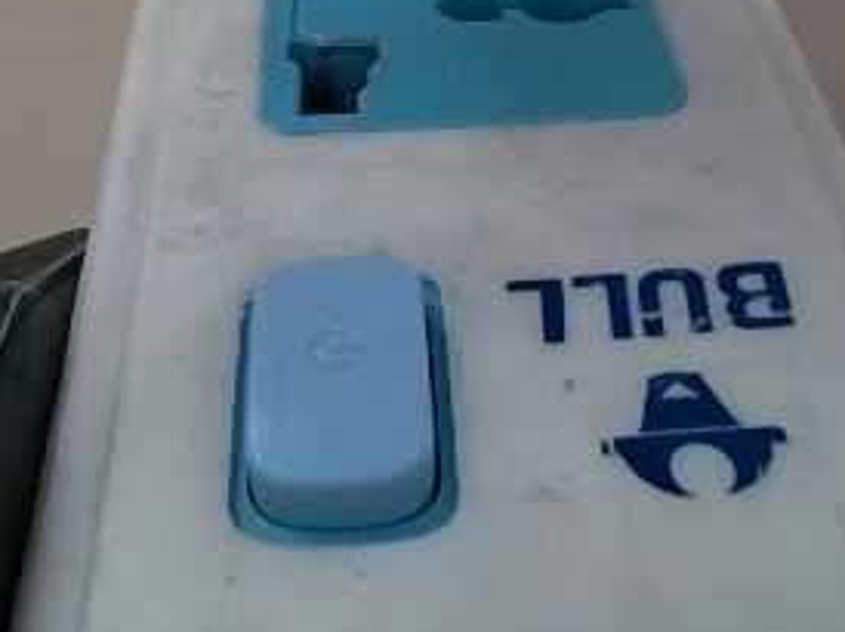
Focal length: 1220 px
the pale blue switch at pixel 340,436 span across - 0.01 meters
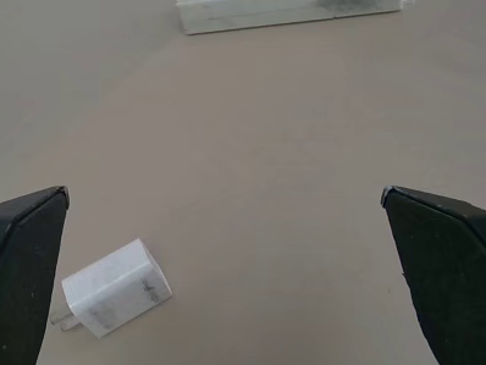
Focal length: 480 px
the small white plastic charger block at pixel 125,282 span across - 0.05 meters
